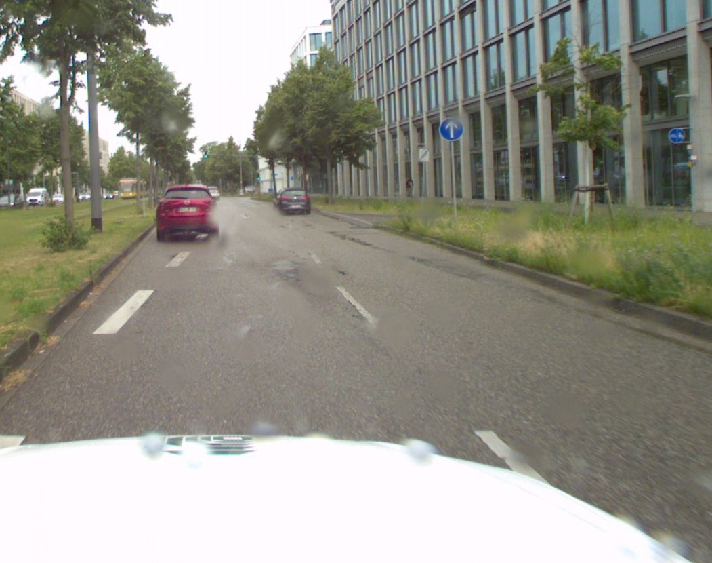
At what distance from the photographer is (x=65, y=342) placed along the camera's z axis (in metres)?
6.31

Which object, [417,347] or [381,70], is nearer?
[417,347]

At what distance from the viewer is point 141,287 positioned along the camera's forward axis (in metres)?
9.73

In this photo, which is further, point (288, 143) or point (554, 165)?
point (288, 143)

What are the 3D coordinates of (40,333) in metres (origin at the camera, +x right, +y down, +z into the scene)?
(-3.11, 0.56, 6.12)

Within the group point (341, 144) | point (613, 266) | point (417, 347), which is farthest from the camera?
point (341, 144)

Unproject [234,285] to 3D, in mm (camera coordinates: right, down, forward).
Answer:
(-1902, 75, 10080)

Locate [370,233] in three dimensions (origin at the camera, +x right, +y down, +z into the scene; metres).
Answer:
(0.27, -1.50, 21.29)

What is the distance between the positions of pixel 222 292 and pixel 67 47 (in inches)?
353

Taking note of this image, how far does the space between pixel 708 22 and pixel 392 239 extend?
18.4 m

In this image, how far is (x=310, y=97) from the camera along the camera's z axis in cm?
4429

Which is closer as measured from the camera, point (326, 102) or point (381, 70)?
point (326, 102)

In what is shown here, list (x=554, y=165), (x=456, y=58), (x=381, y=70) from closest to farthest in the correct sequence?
(x=554, y=165)
(x=456, y=58)
(x=381, y=70)

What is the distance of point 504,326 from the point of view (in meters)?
7.53

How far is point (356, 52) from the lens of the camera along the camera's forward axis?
257 feet

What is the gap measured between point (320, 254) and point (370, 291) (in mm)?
5147

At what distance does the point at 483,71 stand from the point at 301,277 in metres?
39.7

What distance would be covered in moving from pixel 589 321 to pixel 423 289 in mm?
2550

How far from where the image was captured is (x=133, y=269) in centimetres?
1195

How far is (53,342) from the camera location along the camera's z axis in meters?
6.09

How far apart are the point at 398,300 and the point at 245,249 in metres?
7.68

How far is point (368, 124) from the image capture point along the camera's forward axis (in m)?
42.0

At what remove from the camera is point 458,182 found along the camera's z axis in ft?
192
